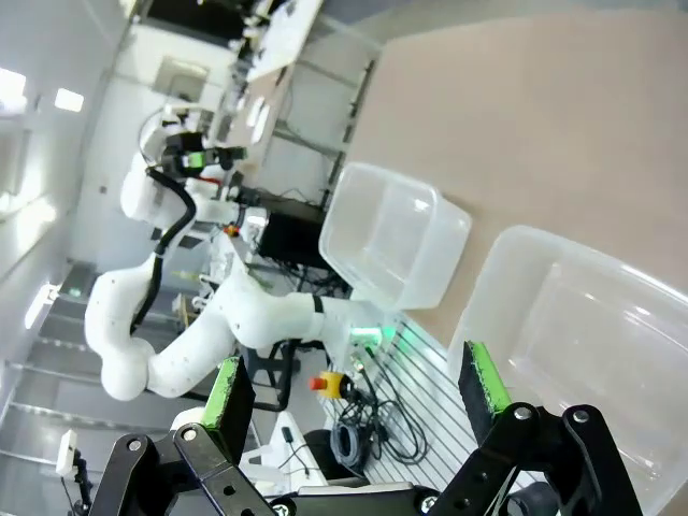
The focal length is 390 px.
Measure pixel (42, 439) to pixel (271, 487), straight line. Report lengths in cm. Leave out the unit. 319.3
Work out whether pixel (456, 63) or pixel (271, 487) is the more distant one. pixel (271, 487)
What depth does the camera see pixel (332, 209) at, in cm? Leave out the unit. 105.5
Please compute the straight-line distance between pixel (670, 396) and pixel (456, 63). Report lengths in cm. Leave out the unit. 69.4
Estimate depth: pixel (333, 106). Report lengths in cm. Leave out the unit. 309.0
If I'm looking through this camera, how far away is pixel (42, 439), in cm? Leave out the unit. 254.3
